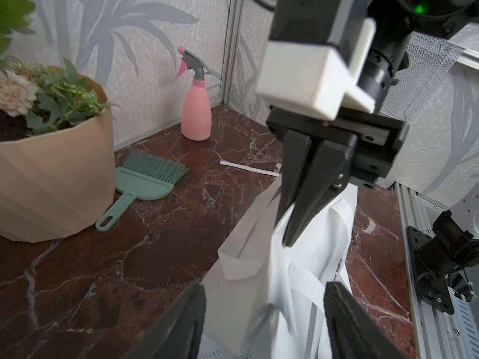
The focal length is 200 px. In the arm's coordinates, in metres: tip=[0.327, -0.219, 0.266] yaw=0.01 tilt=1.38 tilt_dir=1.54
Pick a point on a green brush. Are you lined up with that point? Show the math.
Green brush: at (148, 176)
Going straight down, the gripper lands: below the picture
Offset right in the picture ≈ -0.208 m
Offset up in the picture ≈ 0.298 m
Picture right, in the arm's axes = (cos(yaw), sin(yaw)) = (cos(0.01), sin(0.01)) = (1.000, 0.010)
Picture up, in the arm's axes = (-sin(yaw), cos(yaw)) = (-0.010, 1.000)
Move = offset right · picture right + offset up · picture up = -0.208 · (1.000, 0.010) + 0.298 · (-0.010, 1.000) = (-0.211, 0.296) m
Goal = tip + move = (0.327, -0.219) + (-0.211, 0.296) = (0.116, 0.077) m
Distance to move = √((-0.211)² + 0.296²) = 0.364 m
Lined up (within 0.02 m)? 0.364 ≥ 0.02, so no
